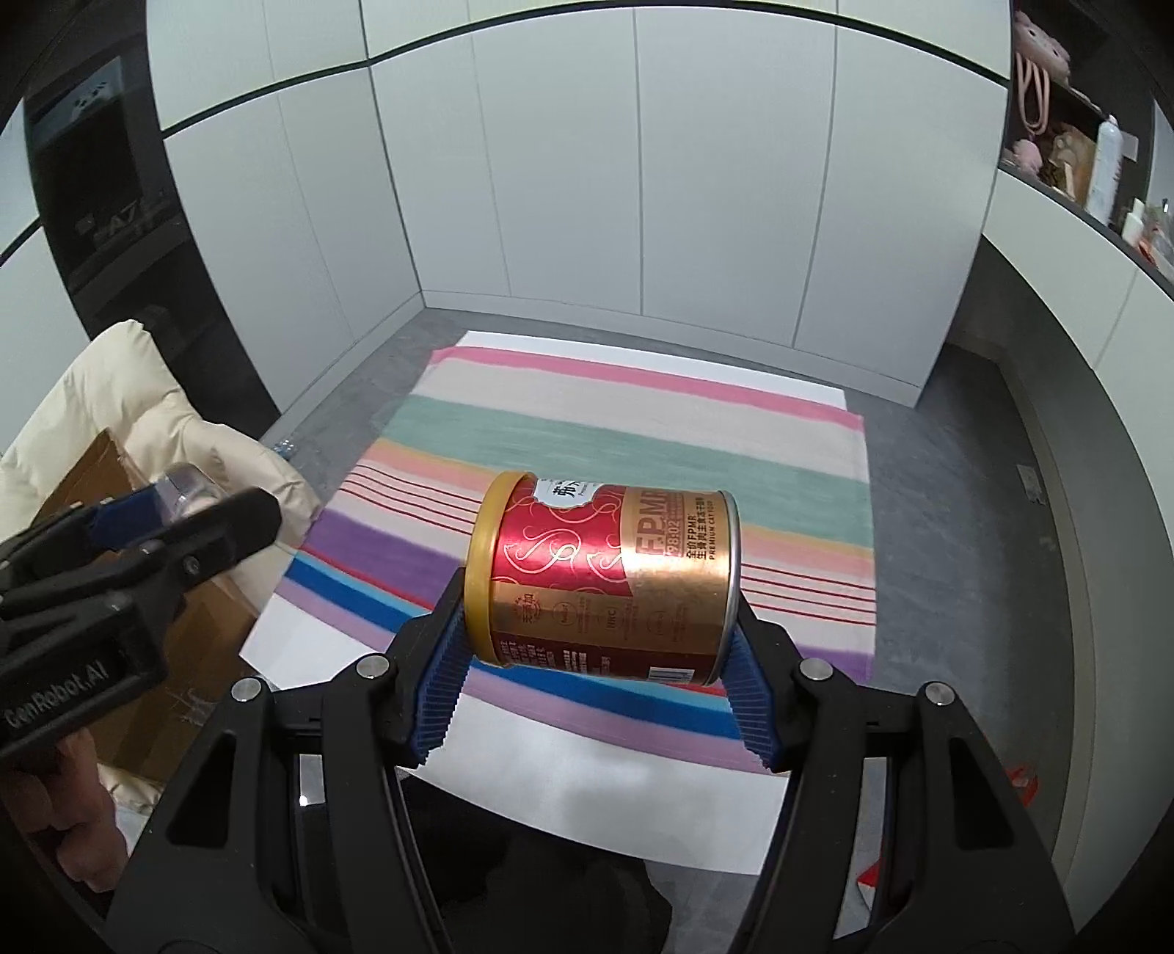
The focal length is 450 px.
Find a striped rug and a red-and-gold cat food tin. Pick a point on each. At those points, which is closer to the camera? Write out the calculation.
Striped rug: at (495, 402), depth ~ 54.0 cm
Red-and-gold cat food tin: at (580, 577), depth ~ 9.7 cm
Depths: 9.7 < 54.0
Answer: red-and-gold cat food tin
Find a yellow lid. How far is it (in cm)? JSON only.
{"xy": [478, 568], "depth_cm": 10.0}
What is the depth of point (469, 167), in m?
1.150
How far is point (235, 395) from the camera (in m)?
0.997
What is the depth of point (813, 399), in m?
0.514
